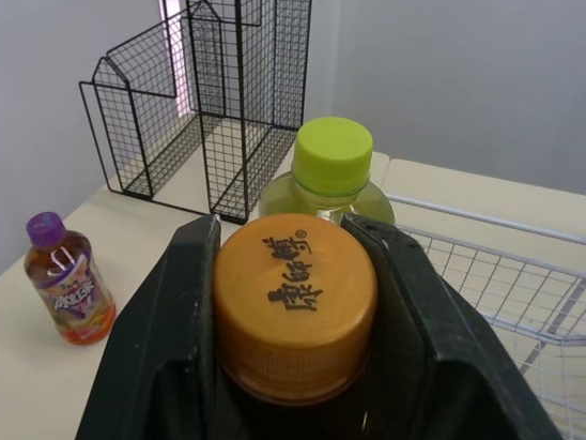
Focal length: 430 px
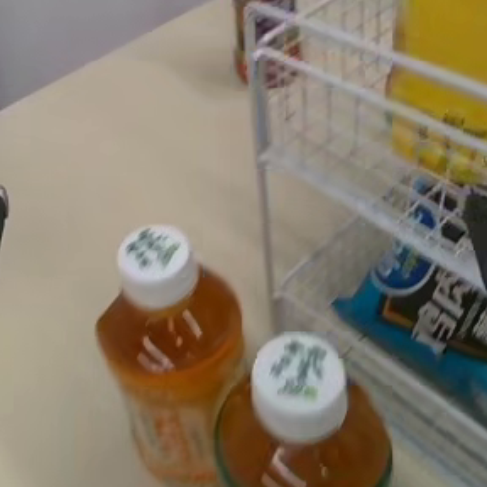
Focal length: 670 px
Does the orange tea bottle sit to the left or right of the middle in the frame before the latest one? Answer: Left
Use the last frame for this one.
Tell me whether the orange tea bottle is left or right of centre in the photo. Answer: Left
